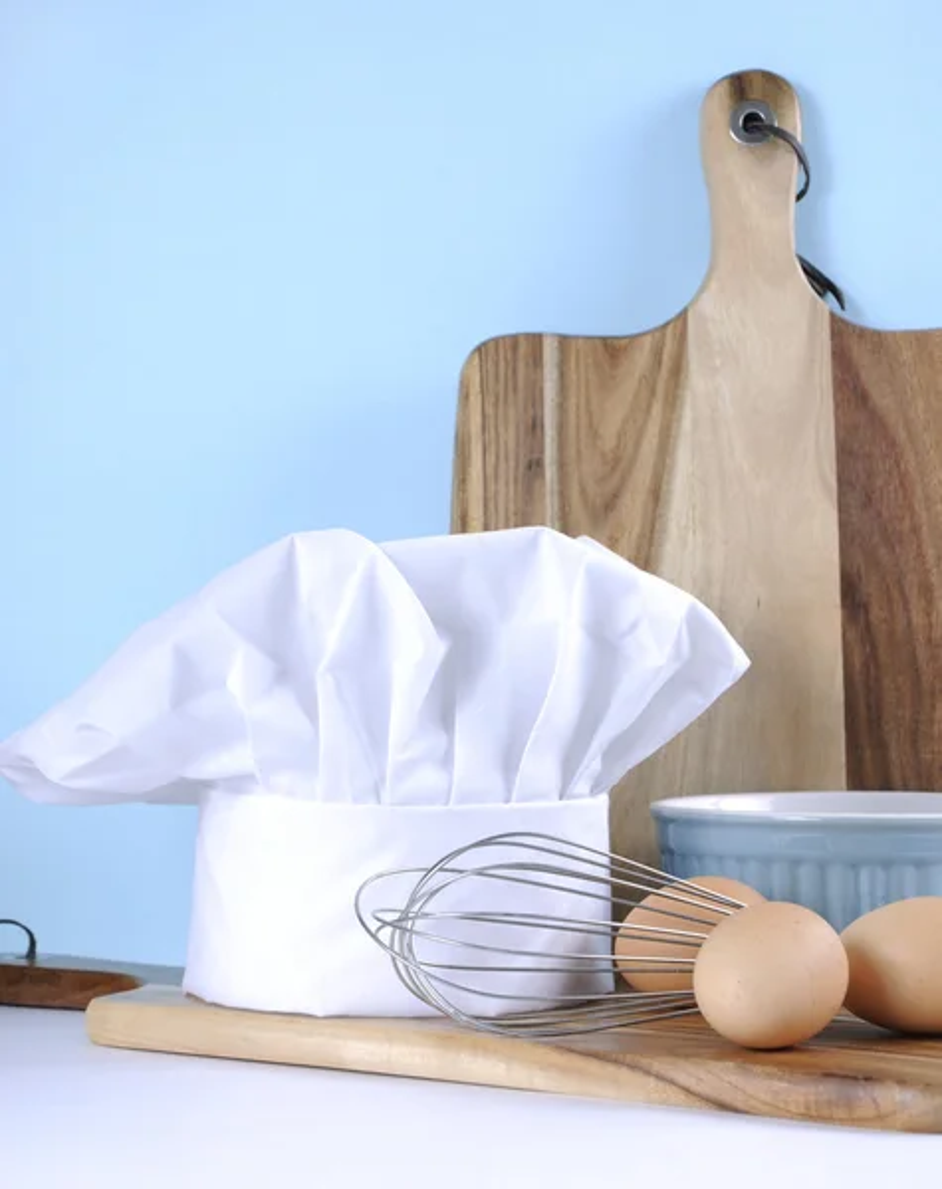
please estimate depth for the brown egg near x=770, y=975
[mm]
Around 775 millimetres.
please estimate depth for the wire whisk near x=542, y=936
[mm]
Around 847 millimetres.
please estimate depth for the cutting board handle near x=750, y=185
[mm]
Around 1031 millimetres.
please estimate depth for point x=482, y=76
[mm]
Around 1100 millimetres.
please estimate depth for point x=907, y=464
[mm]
Around 1012 millimetres.
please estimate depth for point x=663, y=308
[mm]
Around 1064 millimetres.
